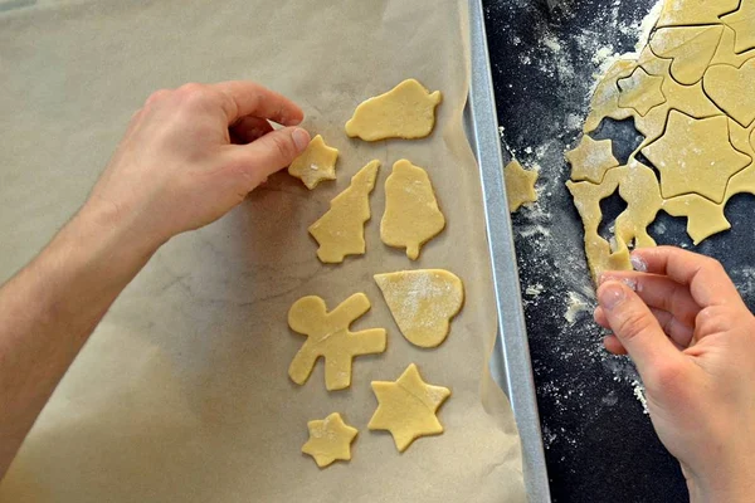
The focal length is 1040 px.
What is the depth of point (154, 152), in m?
0.618
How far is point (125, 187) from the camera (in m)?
0.621
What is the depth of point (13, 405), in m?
0.600
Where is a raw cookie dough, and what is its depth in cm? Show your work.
Pixel: (695, 156)
Edges: (644, 147), (743, 167)
Apparent size = √((743 - 644)² + (167 - 147)²) = 101 px
Actual size ≈ 6.7 cm
Distance = focal length · actual size / apparent size = 1040 · 6.7 / 101 = 69.0 cm
